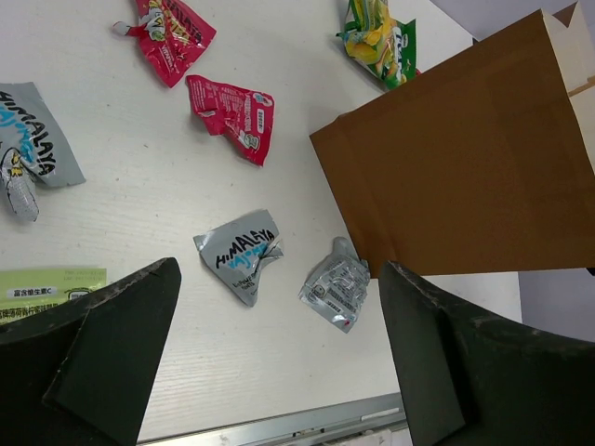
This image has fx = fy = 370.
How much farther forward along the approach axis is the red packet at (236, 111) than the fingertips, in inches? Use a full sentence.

Measured along the approach axis, the fingertips are short of the red packet at (236, 111) by 10.5 in.

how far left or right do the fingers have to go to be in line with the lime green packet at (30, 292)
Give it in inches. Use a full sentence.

I need to move sideways to line up with the lime green packet at (30, 292), and the move is 7.5 in to the left.

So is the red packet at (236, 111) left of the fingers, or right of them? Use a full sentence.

To line up with the red packet at (236, 111), the gripper must shift left.

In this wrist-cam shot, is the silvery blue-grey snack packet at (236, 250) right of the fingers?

No.

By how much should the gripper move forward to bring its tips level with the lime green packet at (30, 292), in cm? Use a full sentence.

For the fingertips to be even with the lime green packet at (30, 292), the arm must advance 5.0 cm.

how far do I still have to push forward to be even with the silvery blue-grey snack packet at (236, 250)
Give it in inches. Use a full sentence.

Along the gripper's pointing direction, the silvery blue-grey snack packet at (236, 250) lies ahead of the fingertips by 5.2 in.

